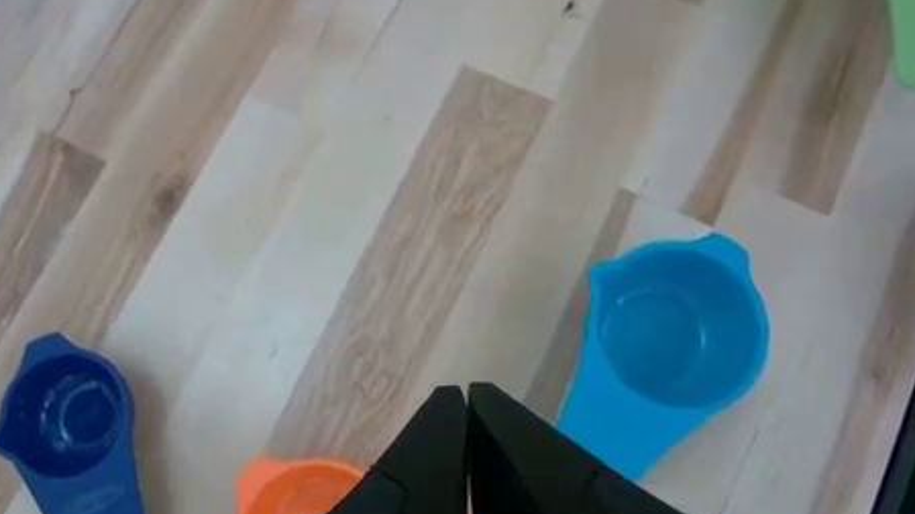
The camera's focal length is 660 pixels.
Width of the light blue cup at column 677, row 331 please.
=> 65 mm.
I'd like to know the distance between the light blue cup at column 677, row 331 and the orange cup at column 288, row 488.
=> 172 mm.
